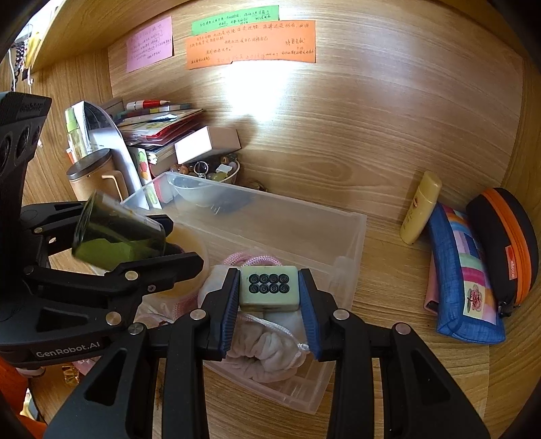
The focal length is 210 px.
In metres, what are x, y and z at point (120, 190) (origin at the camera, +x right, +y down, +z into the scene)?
(-0.223, -0.045, 0.252)

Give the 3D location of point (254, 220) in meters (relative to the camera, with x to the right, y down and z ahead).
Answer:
(-0.018, 0.001, 0.238)

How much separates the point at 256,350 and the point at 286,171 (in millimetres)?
267

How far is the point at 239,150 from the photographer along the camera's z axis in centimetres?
32.5

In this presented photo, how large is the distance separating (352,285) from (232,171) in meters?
0.229

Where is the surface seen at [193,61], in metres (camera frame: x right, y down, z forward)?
(-0.123, -0.256, 0.249)

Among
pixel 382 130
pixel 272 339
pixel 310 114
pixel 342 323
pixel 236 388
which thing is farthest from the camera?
pixel 310 114

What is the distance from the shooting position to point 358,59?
182 mm

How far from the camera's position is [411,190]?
0.828 feet

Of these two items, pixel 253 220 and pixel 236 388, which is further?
pixel 253 220

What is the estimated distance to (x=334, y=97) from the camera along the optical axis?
0.227 m

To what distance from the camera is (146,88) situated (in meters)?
0.305

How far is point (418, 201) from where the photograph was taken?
0.718 feet

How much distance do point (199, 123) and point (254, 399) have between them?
0.379 metres

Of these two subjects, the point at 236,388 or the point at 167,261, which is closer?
the point at 167,261

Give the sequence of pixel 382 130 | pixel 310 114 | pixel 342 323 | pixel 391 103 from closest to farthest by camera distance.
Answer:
1. pixel 342 323
2. pixel 391 103
3. pixel 382 130
4. pixel 310 114

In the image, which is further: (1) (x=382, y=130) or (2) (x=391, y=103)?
(1) (x=382, y=130)

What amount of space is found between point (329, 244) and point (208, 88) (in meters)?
0.291

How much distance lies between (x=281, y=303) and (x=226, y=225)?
0.184 metres

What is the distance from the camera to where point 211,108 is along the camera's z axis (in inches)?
11.70

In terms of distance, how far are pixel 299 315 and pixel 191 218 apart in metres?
0.237

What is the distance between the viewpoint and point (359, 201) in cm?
29.8

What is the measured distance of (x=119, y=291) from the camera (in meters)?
0.072
